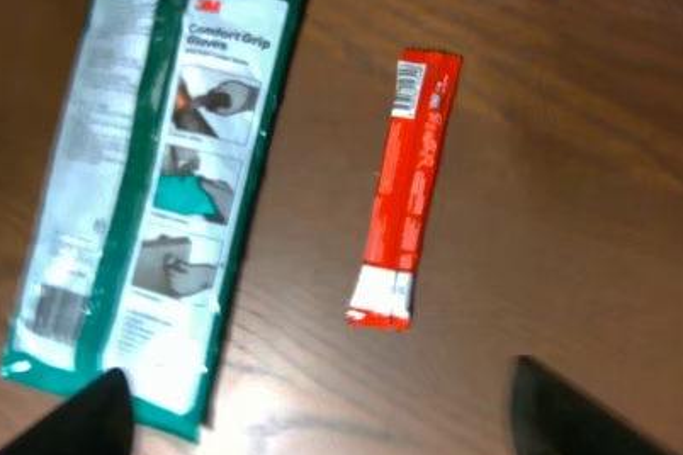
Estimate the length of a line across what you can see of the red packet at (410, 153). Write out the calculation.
Real span ~ 15.7 cm
Edge pixels: (376, 326), (431, 51)
Span in pixels = sqrt((431 - 376)**2 + (326 - 51)**2) = 280 px
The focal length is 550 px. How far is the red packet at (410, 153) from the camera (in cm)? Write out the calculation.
Depth = focal length * real span / span in pixels = 550 * 15.7 / 280 = 30.8 cm
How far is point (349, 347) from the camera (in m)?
0.310
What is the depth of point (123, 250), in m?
0.326
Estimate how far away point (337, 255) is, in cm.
31.4
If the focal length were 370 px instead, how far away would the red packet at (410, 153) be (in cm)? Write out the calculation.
Depth = focal length * real span / span in pixels = 370 * 15.7 / 280 = 20.7 cm
